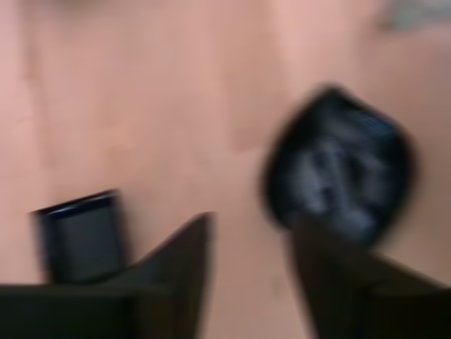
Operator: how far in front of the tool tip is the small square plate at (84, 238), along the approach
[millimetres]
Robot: 82
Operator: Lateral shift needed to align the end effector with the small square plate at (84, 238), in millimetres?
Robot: 102 left
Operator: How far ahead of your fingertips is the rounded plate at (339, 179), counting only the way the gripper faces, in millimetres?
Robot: 78
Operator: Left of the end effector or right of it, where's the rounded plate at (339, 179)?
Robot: right
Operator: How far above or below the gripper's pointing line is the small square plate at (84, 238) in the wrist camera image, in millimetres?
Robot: 60 down
